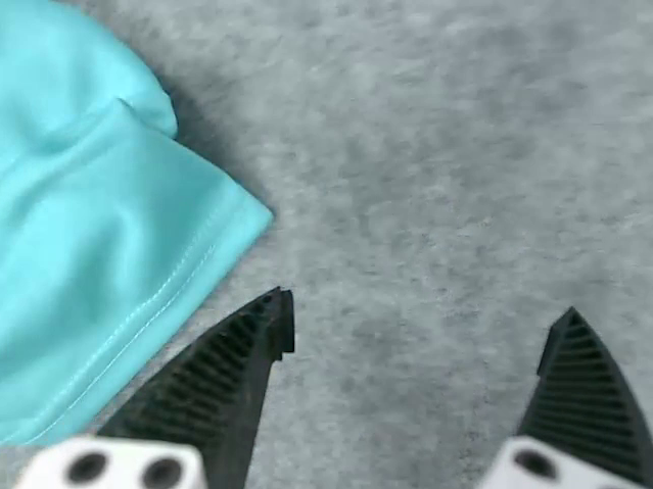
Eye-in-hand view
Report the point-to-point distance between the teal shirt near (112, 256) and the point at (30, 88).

In the real scene, the teal shirt near (112, 256) and the point at (30, 88) are separated by 5.9 cm, point to point.

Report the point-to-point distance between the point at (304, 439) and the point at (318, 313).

In the real scene, the point at (304, 439) and the point at (318, 313) are separated by 4.7 cm, point to point.

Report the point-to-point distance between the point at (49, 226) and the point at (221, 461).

In the real scene, the point at (49, 226) and the point at (221, 461) are separated by 10.3 cm, point to point.

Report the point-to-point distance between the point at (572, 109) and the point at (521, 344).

In the real scene, the point at (572, 109) and the point at (521, 344) are separated by 8.8 cm, point to point.

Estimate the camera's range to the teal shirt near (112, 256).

The teal shirt near (112, 256) appears at a camera distance of 15.0 cm.

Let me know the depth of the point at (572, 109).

Seen from the camera, the point at (572, 109) lies at a depth of 16.8 cm.

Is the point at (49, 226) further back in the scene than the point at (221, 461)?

Yep

